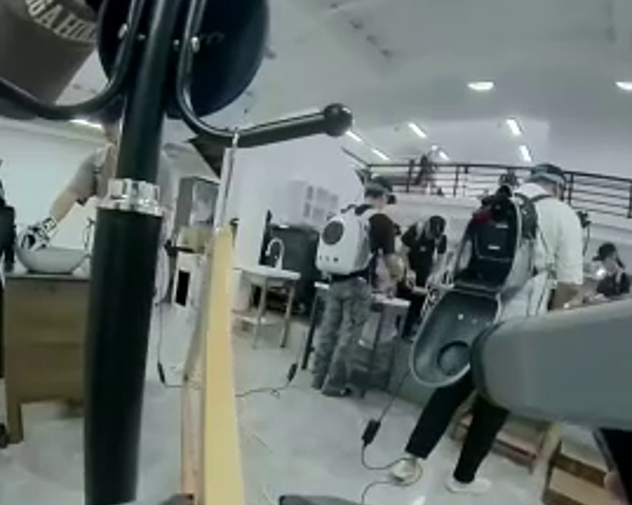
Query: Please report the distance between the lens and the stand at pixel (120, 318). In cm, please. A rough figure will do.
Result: 23
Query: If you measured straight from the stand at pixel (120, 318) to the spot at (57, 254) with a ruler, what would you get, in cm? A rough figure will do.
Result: 132
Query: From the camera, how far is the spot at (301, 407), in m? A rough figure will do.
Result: 2.23
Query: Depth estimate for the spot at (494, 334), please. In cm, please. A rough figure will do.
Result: 10
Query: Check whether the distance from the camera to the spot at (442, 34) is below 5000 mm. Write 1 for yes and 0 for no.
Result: 1
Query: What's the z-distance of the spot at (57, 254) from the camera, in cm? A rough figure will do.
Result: 120
